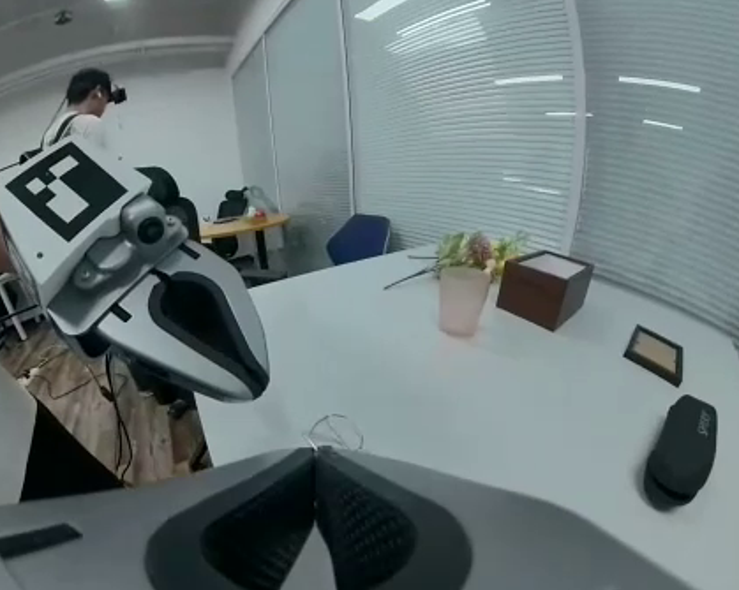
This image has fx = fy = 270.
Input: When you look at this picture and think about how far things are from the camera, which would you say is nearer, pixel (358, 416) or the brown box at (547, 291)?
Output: Pixel (358, 416) is nearer.
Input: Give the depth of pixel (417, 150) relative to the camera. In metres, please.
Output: It's 1.131 m away.
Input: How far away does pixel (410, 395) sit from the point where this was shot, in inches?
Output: 12.4 in or so.
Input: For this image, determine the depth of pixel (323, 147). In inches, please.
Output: Depth: 63.6 in.
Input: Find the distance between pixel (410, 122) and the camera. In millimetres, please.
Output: 1105 mm, roughly.
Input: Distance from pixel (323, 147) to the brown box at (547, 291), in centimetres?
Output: They're about 161.5 cm apart.
